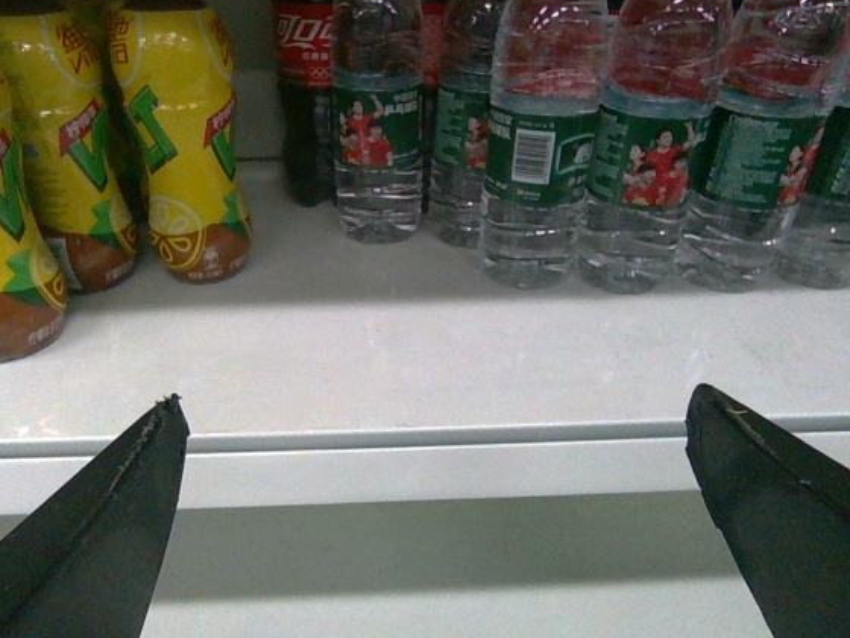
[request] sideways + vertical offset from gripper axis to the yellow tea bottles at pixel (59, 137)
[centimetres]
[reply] 18.6 centimeters to the left; 2.9 centimeters down
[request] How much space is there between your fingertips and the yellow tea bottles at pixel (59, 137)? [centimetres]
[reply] 32.5 centimeters
